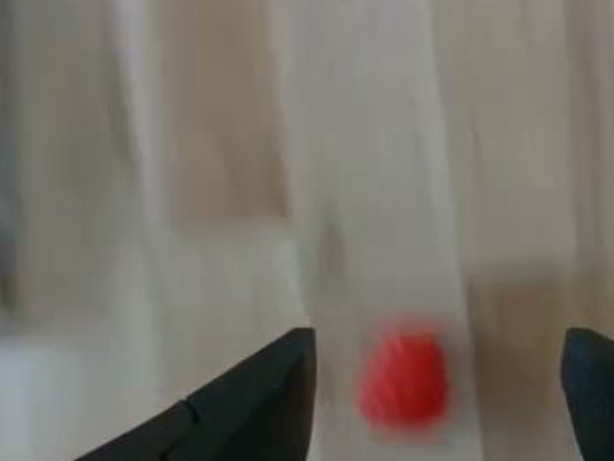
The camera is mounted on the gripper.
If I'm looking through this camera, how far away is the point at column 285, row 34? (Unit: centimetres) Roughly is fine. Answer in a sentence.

The point at column 285, row 34 appears at a camera distance of 16 cm.

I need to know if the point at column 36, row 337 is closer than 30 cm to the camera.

yes

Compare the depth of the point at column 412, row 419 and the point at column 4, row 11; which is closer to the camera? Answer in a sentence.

Measured from the camera, the closer of the point at column 412, row 419 and the point at column 4, row 11 is the point at column 412, row 419.

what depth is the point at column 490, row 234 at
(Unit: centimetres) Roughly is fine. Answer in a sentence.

The point at column 490, row 234 has a depth from the camera of 15 cm.

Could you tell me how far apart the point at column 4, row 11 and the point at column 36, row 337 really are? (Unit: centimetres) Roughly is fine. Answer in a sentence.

distance from the point at column 4, row 11 to the point at column 36, row 337 is roughly 10 cm

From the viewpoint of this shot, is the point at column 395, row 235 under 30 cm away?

yes

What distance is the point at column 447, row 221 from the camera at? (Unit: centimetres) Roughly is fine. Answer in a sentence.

The camera depth at the point at column 447, row 221 is 15 cm.

